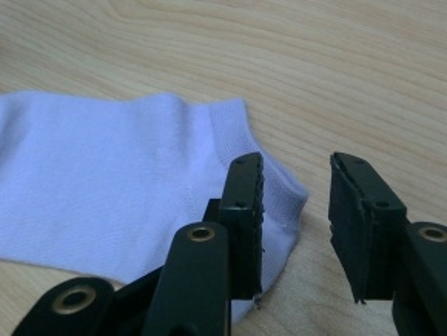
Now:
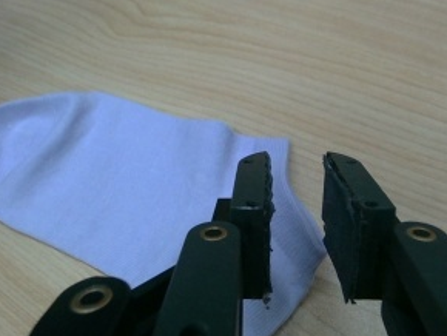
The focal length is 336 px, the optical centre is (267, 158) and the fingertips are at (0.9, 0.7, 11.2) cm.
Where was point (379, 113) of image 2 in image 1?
[407, 110]
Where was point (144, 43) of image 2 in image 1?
[149, 27]
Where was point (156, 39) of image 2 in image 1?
[163, 22]
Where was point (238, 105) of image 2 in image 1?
[249, 97]
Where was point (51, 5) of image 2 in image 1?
out of view
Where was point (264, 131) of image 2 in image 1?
[277, 126]
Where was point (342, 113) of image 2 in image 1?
[366, 109]
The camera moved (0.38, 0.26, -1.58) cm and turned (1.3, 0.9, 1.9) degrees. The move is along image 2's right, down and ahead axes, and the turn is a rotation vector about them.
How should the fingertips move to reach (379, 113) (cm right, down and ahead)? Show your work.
Same point in image 1: (407, 110)
Lens distortion: small
With the camera's turn undone = (407, 110) rotated by (-1.3, -0.9, -1.9) degrees = (399, 114)
Disparity in x = 399 - 379 = 20 px
Pixels from centre = 399 - 267 = 132 px
Depth = (focal length · move right - pixels from centre · move ahead) / disparity = (336 · 0.38 - 132 · (-1.58)) / 20 = (127.68 - (-208.56)) / 20 = 336.24 / 20 = 16.8 cm
Right of the camera = (x - centre x) · depth / focal length = (379 - 267) · 16.8 / 336 = 5.6 cm
Down from the camera = (y - centre y) · depth / focal length = (113 - 158) · 16.8 / 336 = -2.2 cm
From the fingertips = (right, down, depth) - fingertips = (5.6, -2.2, 16.8) - (0.9, 0.7, 11.2) = (4.7, -2.9, 5.6) cm
Is that point where the fingertips would close? no
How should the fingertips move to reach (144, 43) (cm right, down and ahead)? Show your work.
Same point in image 1: (149, 27)
Lens distortion: small
With the camera's turn undone = (149, 27) rotated by (-1.3, -0.9, -1.9) degrees = (140, 39)
Disparity in x = 140 - 144 = -4 px, too small to triangulate
Depth by eye ≈ 21.7 cm
Right of the camera = (x - centre x) · depth / focal length = (144 - 267) · 21.7 / 336 = -7.9 cm
Down from the camera = (y - centre y) · depth / focal length = (43 - 158) · 21.7 / 336 = -7.4 cm
From the fingertips = (right, down, depth) - fingertips = (-7.9, -7.4, 21.7) - (0.9, 0.7, 11.2) = (-8.8, -8.1, 10.5) cm
Is that point where the fingertips would close? no
